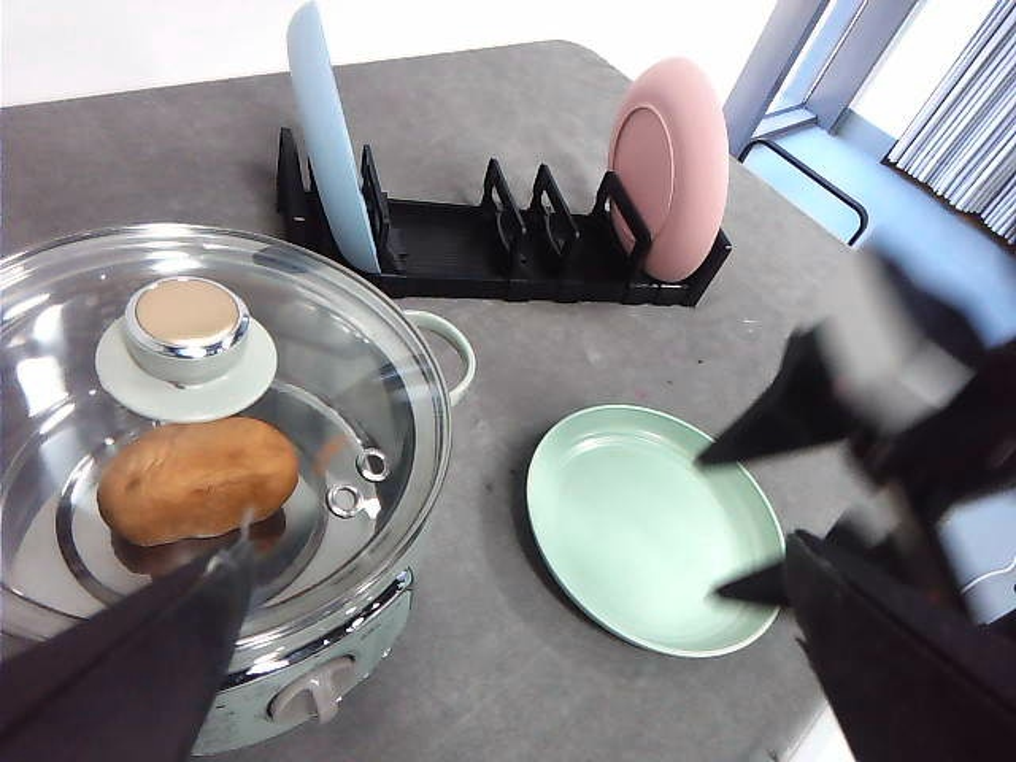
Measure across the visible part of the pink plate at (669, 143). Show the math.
Real span ≈ 19.2 cm
Opposite edges: (668, 59), (668, 280)
Apparent span = 280 - 59 = 221 px
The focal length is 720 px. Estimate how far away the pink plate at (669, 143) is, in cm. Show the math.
Depth = focal length × real span / apparent span = 720 × 19.2 / 221 = 62.6 cm
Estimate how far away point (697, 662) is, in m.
0.48
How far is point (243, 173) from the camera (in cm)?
67.6
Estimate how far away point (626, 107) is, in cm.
68.1
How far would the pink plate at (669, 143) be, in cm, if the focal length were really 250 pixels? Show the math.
Depth = focal length × real span / apparent span = 250 × 19.2 / 221 = 21.7 cm
